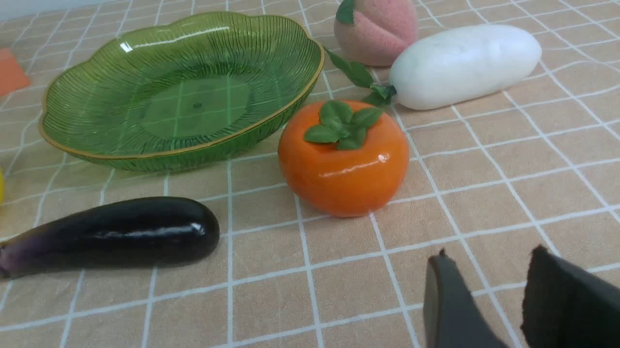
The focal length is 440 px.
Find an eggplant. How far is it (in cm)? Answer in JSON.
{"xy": [153, 231], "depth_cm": 26.5}
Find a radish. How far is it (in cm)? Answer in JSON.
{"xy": [470, 61], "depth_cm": 34.8}
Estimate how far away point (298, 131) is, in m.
0.282
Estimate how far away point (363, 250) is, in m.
0.274
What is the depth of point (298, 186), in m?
0.277
